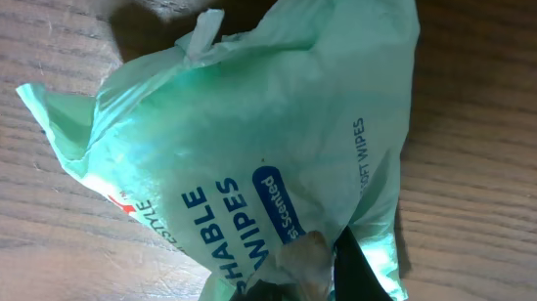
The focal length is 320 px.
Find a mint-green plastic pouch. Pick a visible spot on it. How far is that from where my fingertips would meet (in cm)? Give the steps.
Where the fingertips would meet: pixel (295, 256), depth ≈ 9.5 cm
Mint-green plastic pouch: pixel (235, 137), depth ≈ 6.6 cm
Ahead = object depth − fingertip depth = 6.6 − 9.5 = -2.9 cm
Right of the fingertips ≈ -1.2 cm
Down from the fingertips ≈ -3.5 cm
Straight-line distance = √(ahead² + right² + down²) = √((-2.9)² + (-1.2)² + (-3.5)²) = 4.7 cm
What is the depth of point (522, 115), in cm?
8.3
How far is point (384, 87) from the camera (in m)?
0.070
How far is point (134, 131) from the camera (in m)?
0.065
